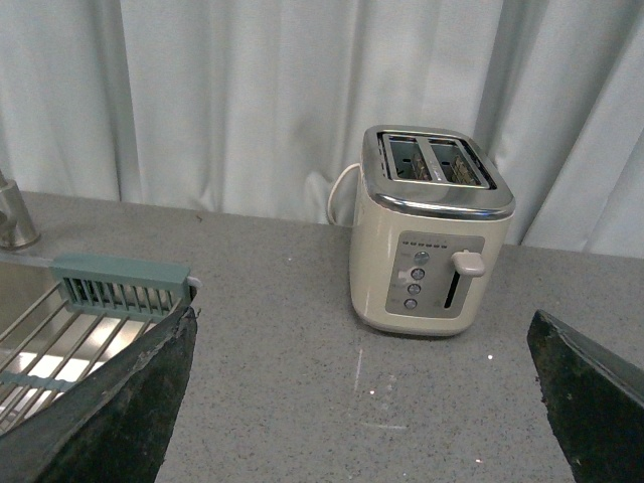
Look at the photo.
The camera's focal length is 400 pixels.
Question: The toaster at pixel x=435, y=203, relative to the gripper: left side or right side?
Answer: Right

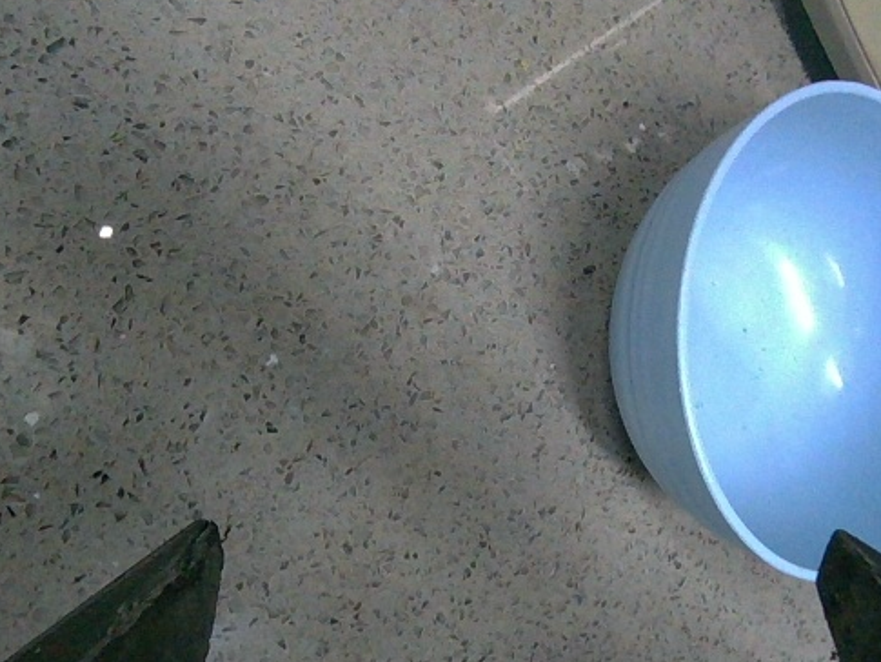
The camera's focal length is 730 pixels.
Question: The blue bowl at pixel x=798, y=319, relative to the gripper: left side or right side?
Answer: Right

